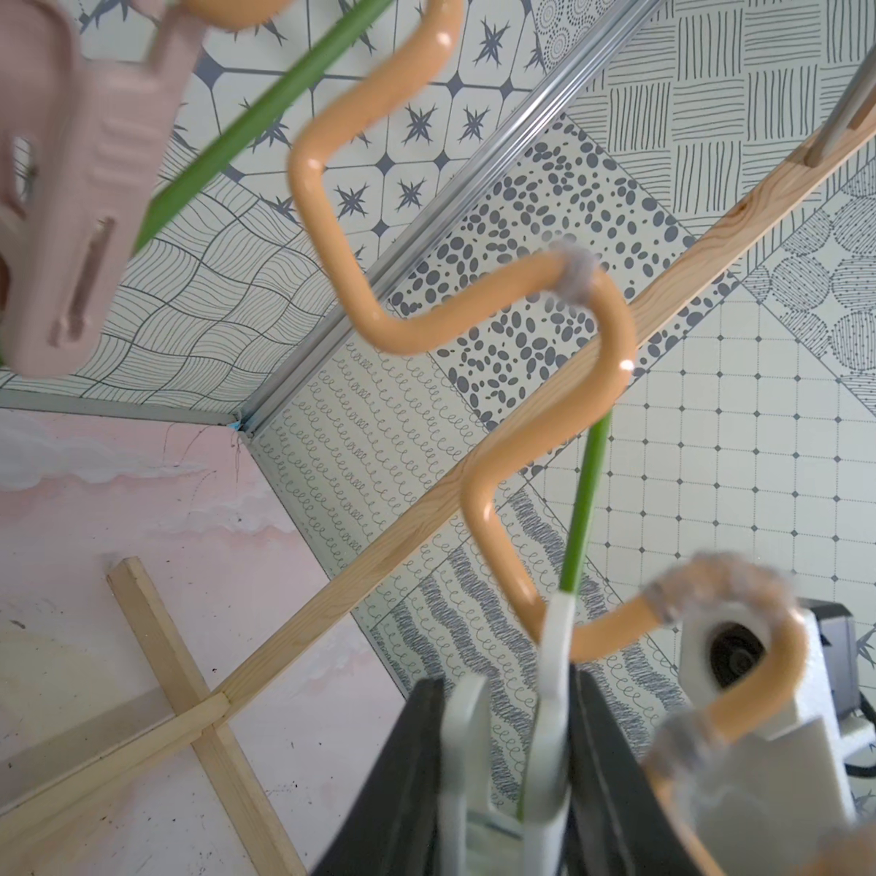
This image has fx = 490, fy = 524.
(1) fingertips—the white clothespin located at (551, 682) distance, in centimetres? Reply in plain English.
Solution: From the end effector fingertips to the white clothespin located at (551, 682) it is 1.6 centimetres.
